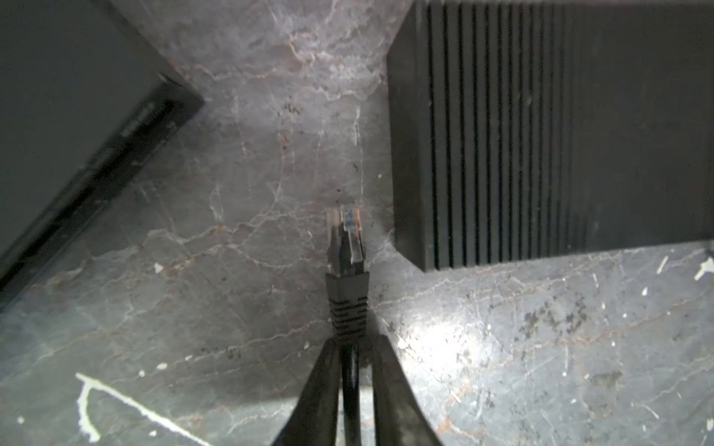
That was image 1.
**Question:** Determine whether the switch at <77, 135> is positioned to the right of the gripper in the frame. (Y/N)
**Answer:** N

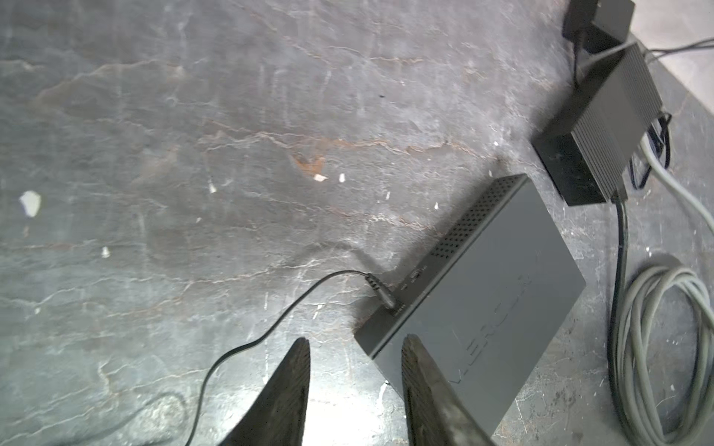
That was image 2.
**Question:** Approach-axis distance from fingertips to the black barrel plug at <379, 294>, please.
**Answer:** 51 mm more.

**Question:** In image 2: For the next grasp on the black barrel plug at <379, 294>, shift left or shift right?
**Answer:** Right for the black barrel plug at <379, 294>.

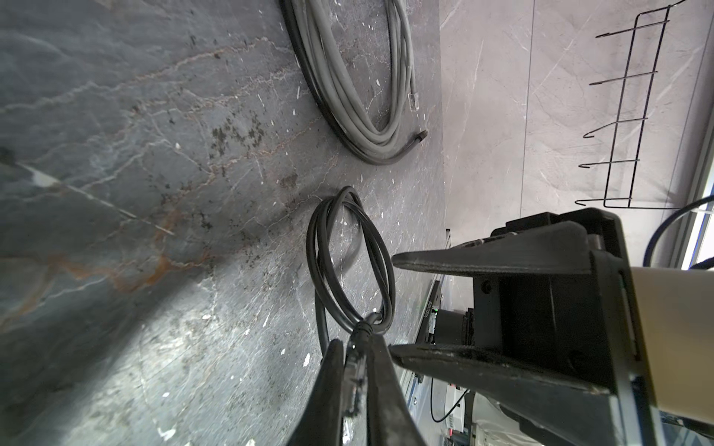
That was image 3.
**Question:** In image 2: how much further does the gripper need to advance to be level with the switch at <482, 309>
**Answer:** Around 57 mm forward.

